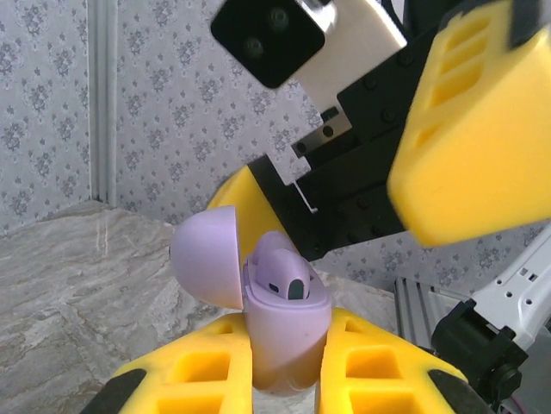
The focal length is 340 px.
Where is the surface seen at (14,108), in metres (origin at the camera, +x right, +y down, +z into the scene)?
(-0.465, -0.174, 0.585)

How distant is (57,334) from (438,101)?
51.6 centimetres

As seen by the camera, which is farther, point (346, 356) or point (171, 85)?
point (171, 85)

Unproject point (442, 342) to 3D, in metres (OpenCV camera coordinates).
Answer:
(0.188, 0.156, 0.387)

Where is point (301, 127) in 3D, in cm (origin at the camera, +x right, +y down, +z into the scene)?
(4.5, -16.2, 68.3)

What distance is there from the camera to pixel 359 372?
0.069 metres

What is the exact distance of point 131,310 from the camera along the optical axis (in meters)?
0.493

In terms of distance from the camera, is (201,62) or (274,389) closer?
(274,389)

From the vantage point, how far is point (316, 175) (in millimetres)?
172

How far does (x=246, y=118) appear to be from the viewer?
0.705 m

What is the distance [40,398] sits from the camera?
35.3cm

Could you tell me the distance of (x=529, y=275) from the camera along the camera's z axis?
1.187 feet

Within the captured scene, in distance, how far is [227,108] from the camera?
2.322 ft

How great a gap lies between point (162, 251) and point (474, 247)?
0.619 metres

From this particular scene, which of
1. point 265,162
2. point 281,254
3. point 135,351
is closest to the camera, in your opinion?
point 281,254

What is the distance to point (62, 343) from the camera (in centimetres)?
41.8

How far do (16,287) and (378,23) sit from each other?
0.585 m

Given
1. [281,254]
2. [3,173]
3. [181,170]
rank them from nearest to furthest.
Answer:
[281,254] < [3,173] < [181,170]

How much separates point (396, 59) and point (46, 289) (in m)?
0.569

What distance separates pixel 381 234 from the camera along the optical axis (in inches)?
6.32

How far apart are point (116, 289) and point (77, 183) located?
36.9 cm

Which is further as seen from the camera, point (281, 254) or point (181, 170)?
point (181, 170)

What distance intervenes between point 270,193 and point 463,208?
0.385 feet
